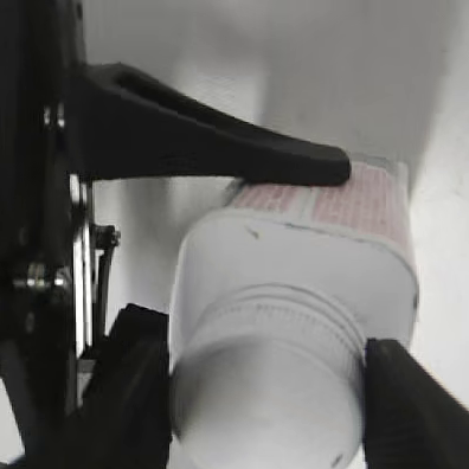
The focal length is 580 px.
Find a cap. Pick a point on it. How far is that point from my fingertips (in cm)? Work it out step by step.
Where the fingertips would meet: at (269, 384), depth ~ 12.1 cm
Cap: at (267, 410), depth ~ 10.8 cm
Forward = object depth - fingertip depth = 10.8 - 12.1 = -1.3 cm
Right of the fingertips ~ 0.0 cm
Down from the fingertips ~ 0.2 cm
Distance = sqrt(forward**2 + right**2 + down**2) = sqrt((-1.3)**2 + 0.0**2 + 0.2**2) = 1.3 cm
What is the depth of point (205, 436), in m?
0.111
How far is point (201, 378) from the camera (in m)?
0.108
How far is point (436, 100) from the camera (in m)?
0.193
